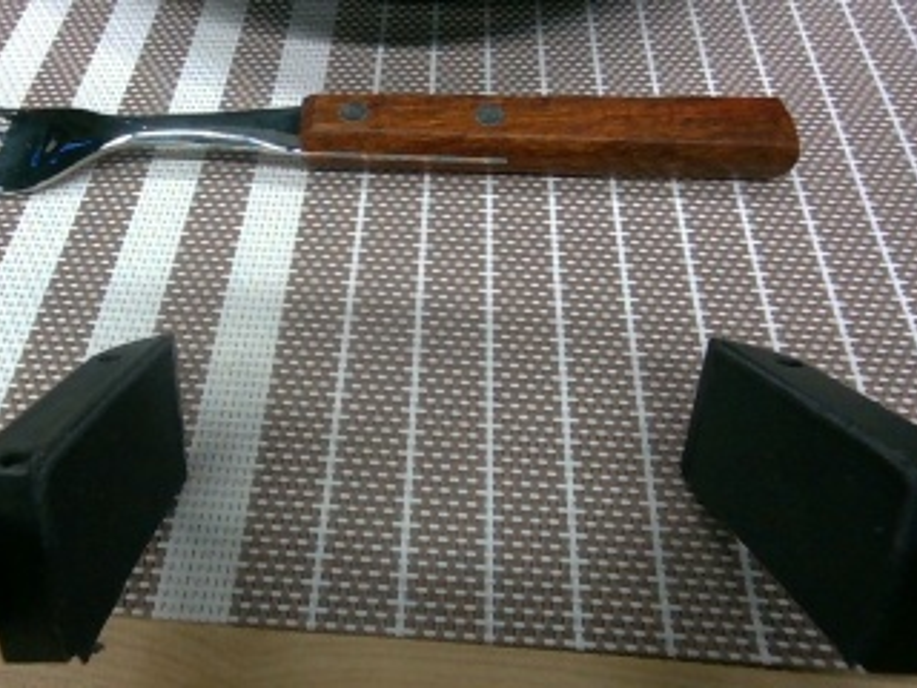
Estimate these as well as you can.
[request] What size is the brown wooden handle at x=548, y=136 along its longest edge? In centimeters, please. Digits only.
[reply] 9.6
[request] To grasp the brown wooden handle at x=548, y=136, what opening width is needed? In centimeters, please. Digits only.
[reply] 1.4
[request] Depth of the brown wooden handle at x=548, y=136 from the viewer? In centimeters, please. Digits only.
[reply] 12.0
